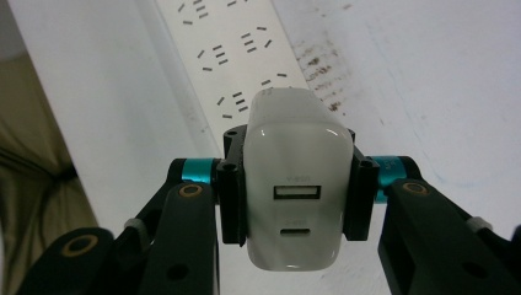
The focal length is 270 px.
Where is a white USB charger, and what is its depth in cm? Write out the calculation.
Position in the image: (296, 184)
Endpoints: (246, 179), (348, 179)
Apparent span = 348 - 246 = 102 px
True span: about 3.1 cm
Depth = focal length * true span / apparent span = 270 * 3.1 / 102 = 8.2 cm
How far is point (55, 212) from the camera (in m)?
0.365
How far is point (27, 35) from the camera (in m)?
0.244
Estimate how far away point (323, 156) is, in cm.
7.9
